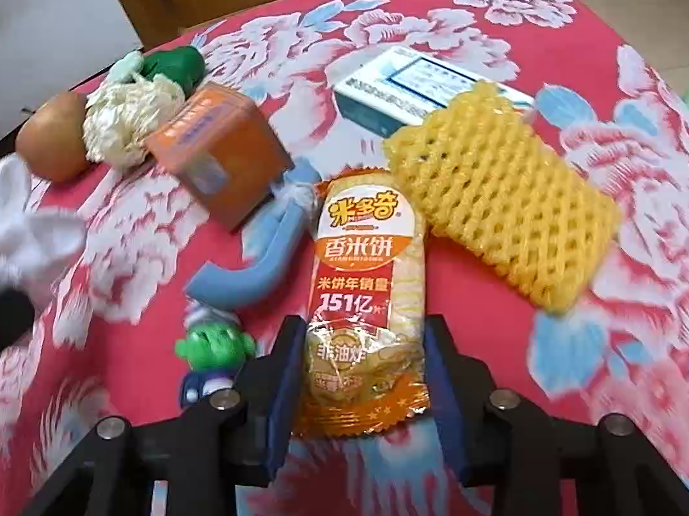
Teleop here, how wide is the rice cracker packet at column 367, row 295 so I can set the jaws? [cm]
3.5cm.
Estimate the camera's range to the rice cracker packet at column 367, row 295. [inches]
4.5in.
